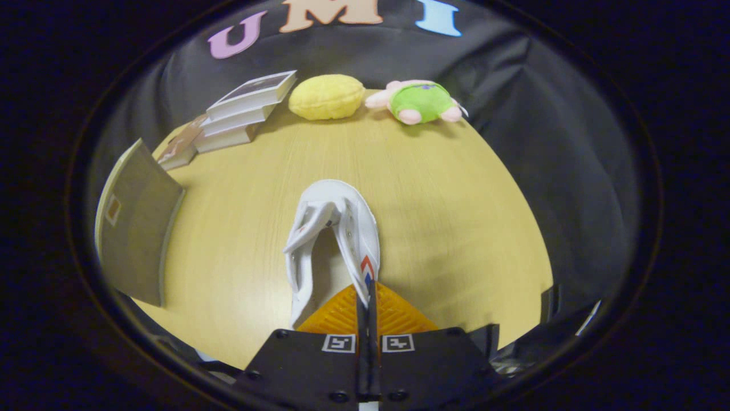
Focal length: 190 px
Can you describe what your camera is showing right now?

A gripper with orange fingers is at a white shoe on a light wooden table, with books, a yellow plush object, a green and pink soft toy and a grey box-like object around it, and colourful letters on the dark cloth behind.

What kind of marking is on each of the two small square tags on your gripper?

Each tag has a black-and-white blocky pattern, like a fiducial marker.

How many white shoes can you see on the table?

One white shoe

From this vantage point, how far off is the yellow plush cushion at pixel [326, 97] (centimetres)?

30.0 cm

